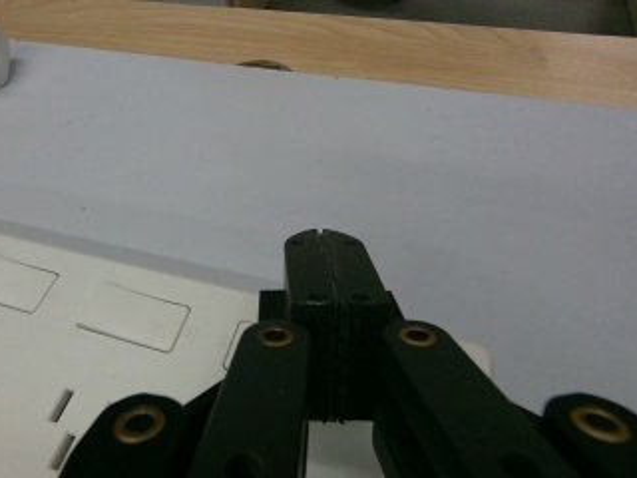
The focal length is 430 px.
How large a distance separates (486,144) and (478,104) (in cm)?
2.6

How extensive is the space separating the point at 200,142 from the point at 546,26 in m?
1.528

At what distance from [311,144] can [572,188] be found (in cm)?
10.3

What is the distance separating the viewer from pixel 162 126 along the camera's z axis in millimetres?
198

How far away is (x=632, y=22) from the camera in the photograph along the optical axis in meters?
1.373

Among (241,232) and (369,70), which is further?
(369,70)

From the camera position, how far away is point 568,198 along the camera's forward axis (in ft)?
0.552

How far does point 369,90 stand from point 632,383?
0.152 meters

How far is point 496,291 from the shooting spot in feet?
0.478

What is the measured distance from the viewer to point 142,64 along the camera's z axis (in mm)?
228

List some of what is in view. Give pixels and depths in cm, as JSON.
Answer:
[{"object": "strip", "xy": [10, 339], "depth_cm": 11.0}]

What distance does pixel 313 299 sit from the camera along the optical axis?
0.081 metres

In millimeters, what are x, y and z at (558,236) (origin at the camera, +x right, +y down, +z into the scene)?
(83, -1, 158)

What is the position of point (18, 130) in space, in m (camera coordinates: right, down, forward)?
(-0.147, -0.053, 0.199)

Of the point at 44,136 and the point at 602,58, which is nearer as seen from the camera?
the point at 44,136

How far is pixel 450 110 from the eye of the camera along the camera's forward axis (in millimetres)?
199

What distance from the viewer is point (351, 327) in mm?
80

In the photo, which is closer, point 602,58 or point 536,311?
point 536,311
